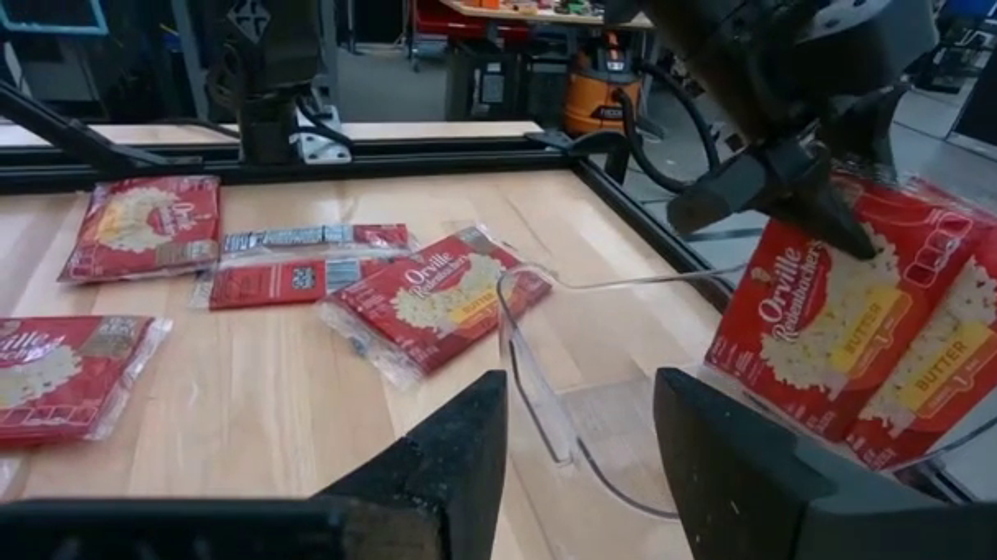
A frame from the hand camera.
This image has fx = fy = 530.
Prompt: Need the left-right offset of the packet at (414, 312) wrt the fingertips.
A) right 10 centimeters B) left 10 centimeters
Response: B

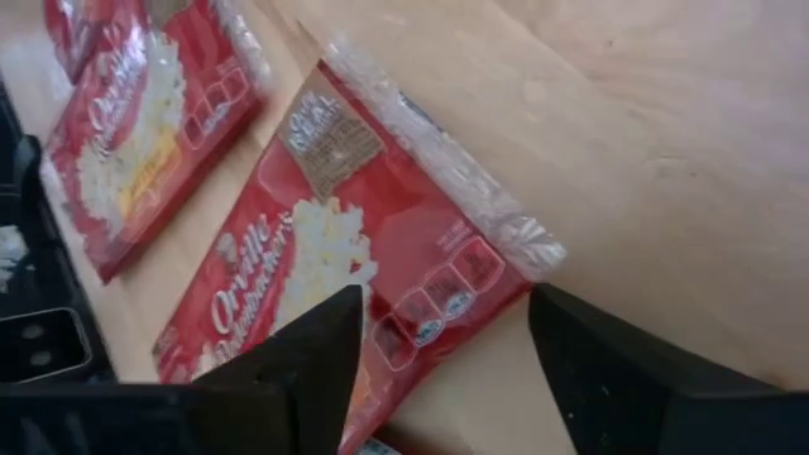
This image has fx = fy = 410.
Prompt: Need the left-right offset of the red popcorn bag at (170, 95) wrt the fingertips.
A) right 11 centimeters B) left 11 centimeters
Response: B

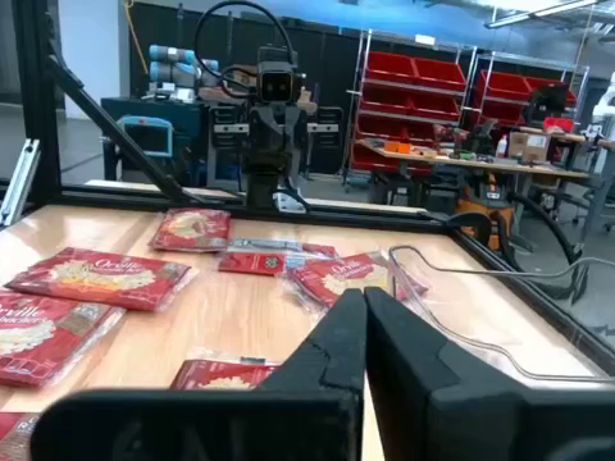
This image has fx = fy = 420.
Prompt: Need the left-right offset of the red popcorn bag at (131, 282) wrt the fingertips.
A) left 22 centimeters B) right 22 centimeters
Response: A

